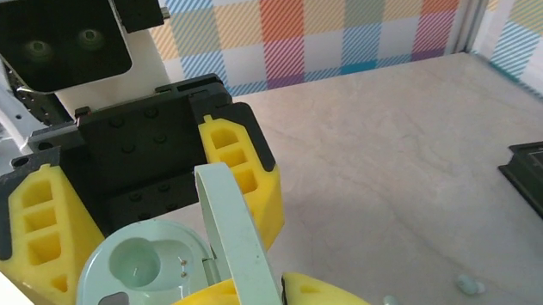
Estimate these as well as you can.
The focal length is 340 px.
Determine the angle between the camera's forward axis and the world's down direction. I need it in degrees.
48
